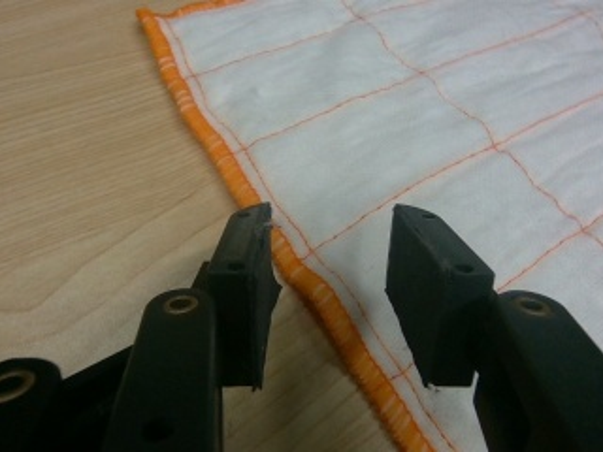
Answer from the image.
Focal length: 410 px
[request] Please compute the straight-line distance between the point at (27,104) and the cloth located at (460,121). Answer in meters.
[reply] Looks like 0.171 meters.
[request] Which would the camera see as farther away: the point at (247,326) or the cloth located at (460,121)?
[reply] It's the cloth located at (460,121).
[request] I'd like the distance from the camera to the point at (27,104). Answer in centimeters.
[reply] Estimated at 15.5 centimeters.
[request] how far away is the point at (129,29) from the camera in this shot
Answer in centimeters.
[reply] 18.1 centimeters.
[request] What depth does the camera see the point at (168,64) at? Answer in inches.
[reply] Maybe 6.6 inches.
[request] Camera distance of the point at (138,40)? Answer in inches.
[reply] Maybe 7.0 inches.
